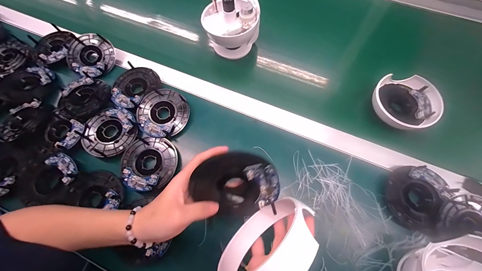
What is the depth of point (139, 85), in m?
0.425
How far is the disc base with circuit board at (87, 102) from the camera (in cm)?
42.7
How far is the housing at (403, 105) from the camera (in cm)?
40.7
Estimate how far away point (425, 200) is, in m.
0.336
